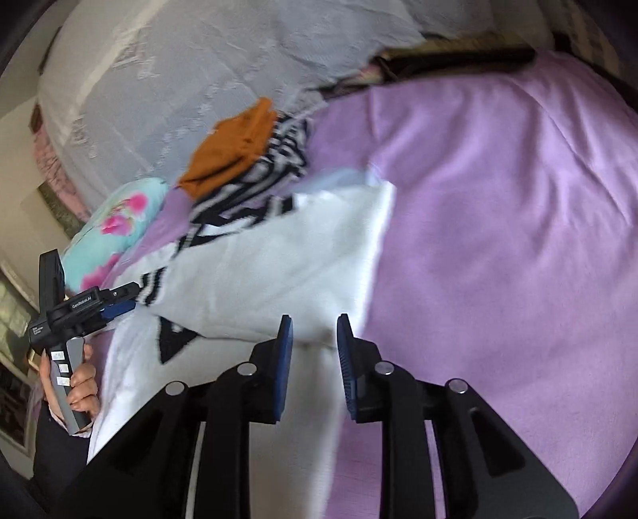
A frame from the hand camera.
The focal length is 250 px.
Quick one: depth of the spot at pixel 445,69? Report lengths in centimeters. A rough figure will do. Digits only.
39

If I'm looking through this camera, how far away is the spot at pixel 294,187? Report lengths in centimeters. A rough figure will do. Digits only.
32

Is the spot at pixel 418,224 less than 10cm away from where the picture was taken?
No

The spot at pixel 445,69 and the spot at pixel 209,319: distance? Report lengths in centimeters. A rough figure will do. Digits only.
68

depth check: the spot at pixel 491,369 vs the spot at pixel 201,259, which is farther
spot at pixel 201,259

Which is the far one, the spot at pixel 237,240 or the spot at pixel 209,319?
spot at pixel 237,240

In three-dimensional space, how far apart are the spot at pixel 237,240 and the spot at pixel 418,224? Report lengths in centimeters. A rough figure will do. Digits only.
18

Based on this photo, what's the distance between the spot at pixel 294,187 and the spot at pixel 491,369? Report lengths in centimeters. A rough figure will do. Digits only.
29

